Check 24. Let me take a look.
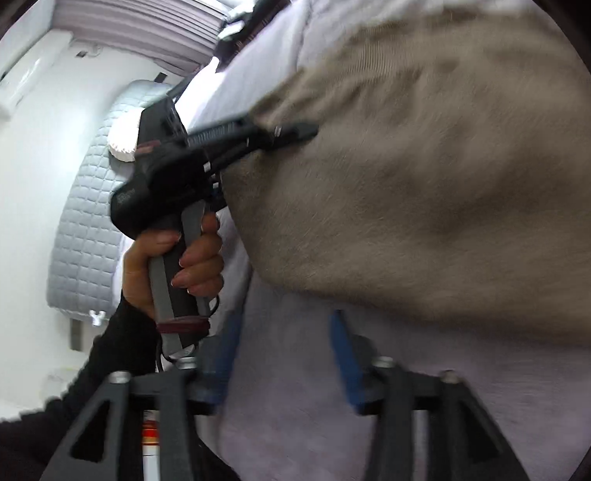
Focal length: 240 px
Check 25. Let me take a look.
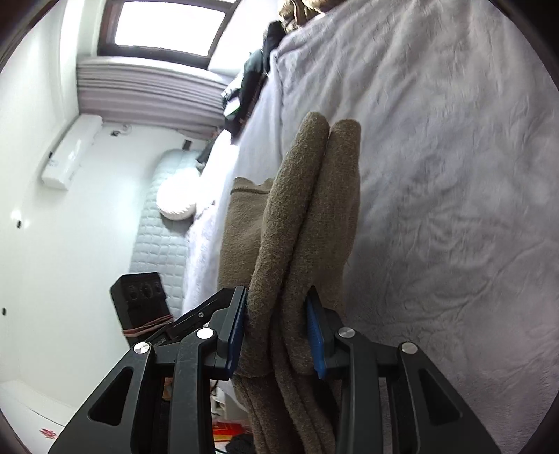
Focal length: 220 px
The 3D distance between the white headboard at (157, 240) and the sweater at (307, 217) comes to 152 centimetres.
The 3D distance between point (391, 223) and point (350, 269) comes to 7 centimetres.
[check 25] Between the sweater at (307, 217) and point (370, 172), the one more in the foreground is the sweater at (307, 217).
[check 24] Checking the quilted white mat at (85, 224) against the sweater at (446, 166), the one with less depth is the sweater.
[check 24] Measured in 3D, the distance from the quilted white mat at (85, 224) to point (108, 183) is 27 centimetres.
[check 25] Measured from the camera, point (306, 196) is 11 centimetres away.
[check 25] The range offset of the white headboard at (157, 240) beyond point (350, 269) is 115 centimetres.
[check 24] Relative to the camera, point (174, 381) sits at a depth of 6 centimetres.
